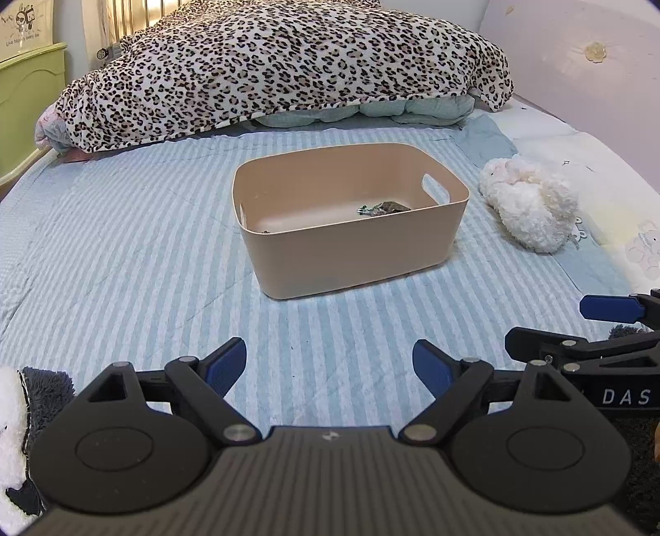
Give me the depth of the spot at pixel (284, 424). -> ~27.5cm
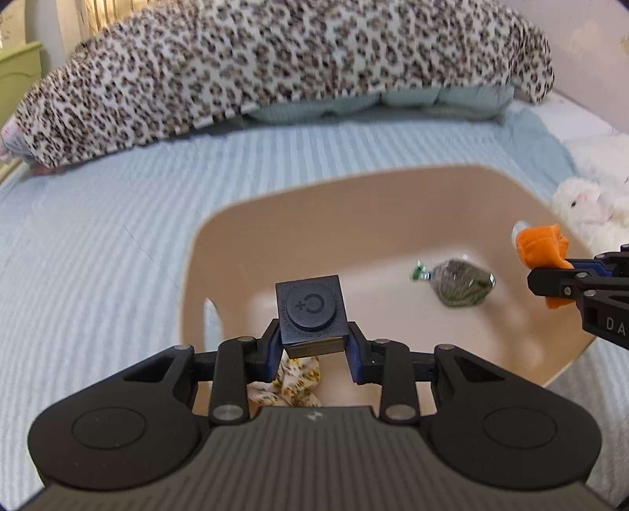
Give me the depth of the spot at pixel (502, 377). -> ~6.7cm
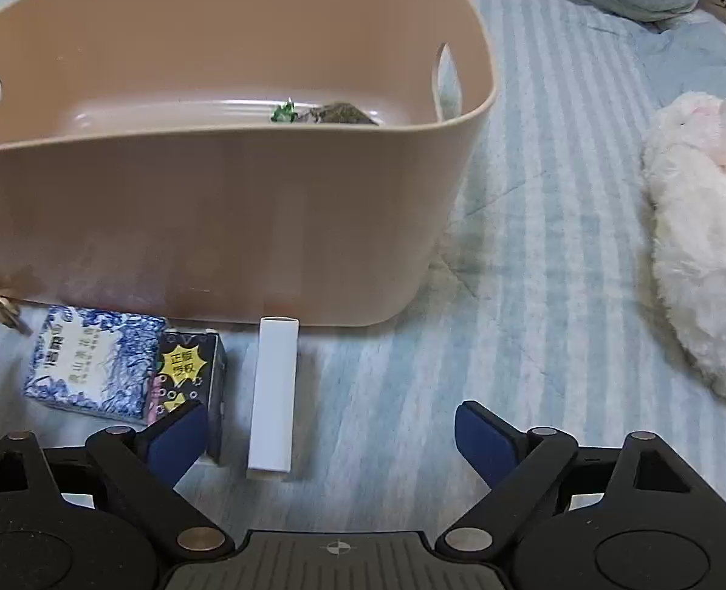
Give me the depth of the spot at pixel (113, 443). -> ~8.1cm
